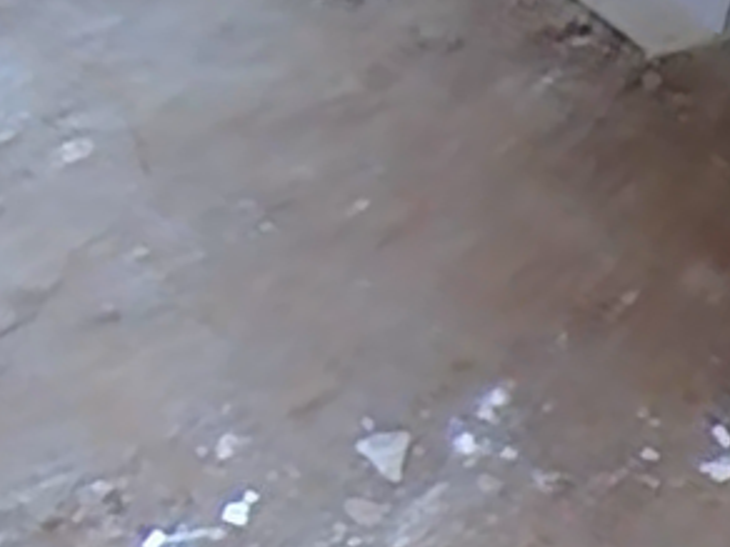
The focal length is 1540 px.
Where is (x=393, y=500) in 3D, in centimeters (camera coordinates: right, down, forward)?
(1.8, 13.3, 91.8)

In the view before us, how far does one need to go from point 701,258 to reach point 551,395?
0.20 meters

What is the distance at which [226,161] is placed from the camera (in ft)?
3.91

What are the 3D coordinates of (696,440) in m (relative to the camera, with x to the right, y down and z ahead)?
(0.209, 0.106, 0.965)

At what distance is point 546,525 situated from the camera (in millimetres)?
903

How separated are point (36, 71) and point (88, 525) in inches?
18.96

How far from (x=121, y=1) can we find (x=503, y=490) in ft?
2.21

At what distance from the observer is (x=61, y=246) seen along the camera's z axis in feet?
3.60

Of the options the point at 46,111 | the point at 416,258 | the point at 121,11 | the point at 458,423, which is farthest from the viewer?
the point at 121,11

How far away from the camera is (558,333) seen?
1.03 meters

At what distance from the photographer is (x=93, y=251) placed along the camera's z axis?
1091 millimetres

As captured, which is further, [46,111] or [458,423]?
[46,111]

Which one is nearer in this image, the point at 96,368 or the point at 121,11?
the point at 96,368

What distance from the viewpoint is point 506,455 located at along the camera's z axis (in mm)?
951

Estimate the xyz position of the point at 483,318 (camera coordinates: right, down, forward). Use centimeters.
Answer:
(8.0, 3.0, 104.2)

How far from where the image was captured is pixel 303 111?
1.26 meters

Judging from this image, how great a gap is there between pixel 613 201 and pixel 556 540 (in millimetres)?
370

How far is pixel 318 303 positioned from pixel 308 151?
7.89 inches

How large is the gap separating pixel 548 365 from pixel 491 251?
12.6cm

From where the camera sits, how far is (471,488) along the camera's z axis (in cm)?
93.2

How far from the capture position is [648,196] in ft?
3.92

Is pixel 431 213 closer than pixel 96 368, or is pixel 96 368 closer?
pixel 96 368

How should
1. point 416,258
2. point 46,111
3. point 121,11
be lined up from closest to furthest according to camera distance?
point 416,258
point 46,111
point 121,11
